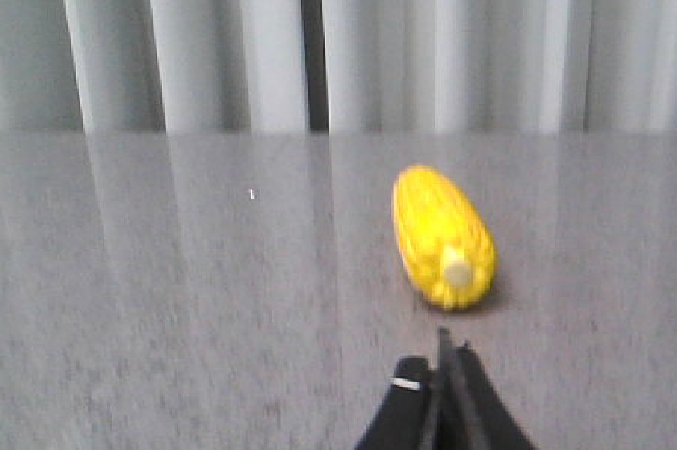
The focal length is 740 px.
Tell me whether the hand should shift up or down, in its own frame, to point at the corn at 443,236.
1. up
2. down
2. down
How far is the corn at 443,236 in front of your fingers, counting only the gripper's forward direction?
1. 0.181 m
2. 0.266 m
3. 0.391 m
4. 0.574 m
2. 0.266 m
